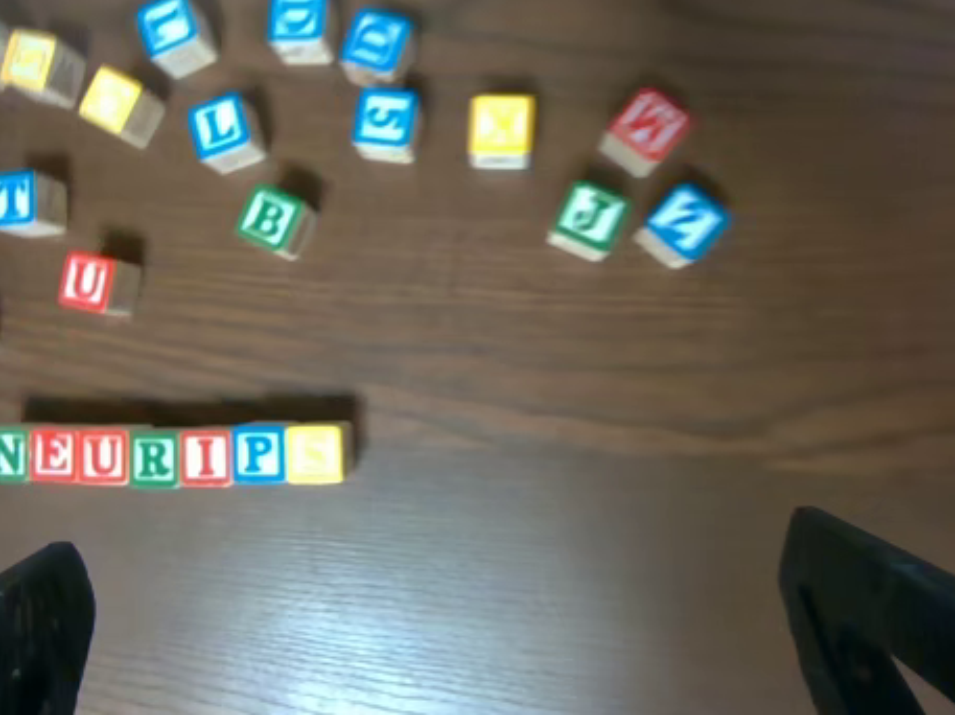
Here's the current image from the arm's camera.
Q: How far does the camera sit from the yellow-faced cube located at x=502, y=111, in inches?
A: 13.9
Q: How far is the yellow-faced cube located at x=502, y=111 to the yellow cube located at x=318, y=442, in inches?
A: 7.8
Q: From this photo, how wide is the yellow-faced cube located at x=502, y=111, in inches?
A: 1.2
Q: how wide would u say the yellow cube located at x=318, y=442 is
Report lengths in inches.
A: 1.3
